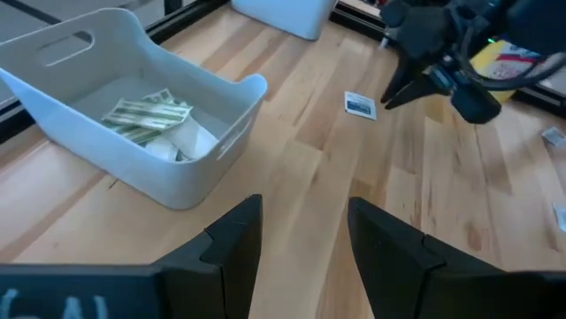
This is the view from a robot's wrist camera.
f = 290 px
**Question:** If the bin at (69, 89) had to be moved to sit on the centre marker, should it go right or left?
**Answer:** right

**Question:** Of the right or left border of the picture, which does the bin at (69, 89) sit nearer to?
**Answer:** left

